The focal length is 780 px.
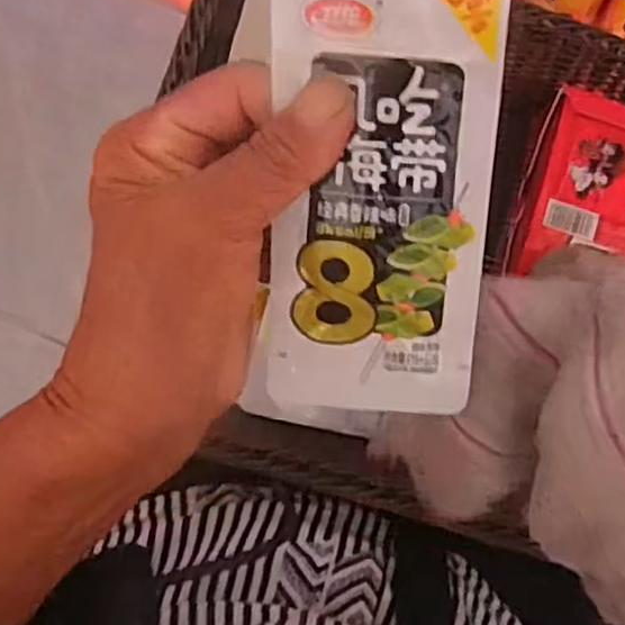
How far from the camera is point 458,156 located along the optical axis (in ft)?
0.766

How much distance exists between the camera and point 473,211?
0.790ft

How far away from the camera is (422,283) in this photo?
25.2 centimetres

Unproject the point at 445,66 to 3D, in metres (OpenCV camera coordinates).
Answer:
(0.040, -0.074, 0.221)

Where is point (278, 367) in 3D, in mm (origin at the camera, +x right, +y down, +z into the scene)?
(-10, 17, 272)

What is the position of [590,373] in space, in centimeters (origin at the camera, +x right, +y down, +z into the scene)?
(8.6, 1.8, 23.3)

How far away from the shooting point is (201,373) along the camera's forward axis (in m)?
0.232

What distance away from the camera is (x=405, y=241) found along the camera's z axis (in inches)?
9.66

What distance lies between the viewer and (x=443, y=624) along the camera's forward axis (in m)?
0.392

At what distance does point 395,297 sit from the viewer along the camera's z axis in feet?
0.835

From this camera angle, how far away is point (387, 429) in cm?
38.3

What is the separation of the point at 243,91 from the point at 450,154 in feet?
0.216

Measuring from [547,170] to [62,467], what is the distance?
0.953ft

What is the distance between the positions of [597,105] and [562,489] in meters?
0.257

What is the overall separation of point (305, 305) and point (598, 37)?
0.290 metres

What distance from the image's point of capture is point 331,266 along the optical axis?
25.3cm

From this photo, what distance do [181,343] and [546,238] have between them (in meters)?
0.252
